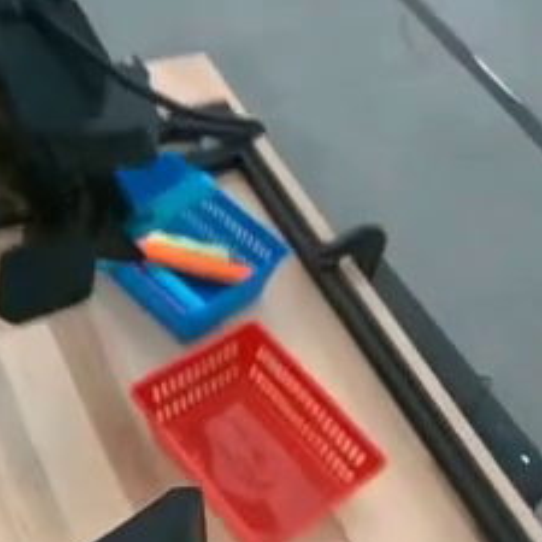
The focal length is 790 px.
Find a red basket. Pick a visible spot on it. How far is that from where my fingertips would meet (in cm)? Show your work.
Where the fingertips would meet: pixel (378, 511), depth ≈ 10.9 cm
Red basket: pixel (256, 432), depth ≈ 59.8 cm
Ahead = object depth − fingertip depth = 59.8 − 10.9 = 48.9 cm
Right of the fingertips ≈ -4.5 cm
Down from the fingertips ≈ 2.3 cm
Total distance = √(ahead² + right² + down²) = √(48.9² + (-4.5)² + 2.3²) = 49.2 cm
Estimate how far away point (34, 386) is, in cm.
59.1
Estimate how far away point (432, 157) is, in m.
2.193
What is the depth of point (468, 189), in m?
2.141
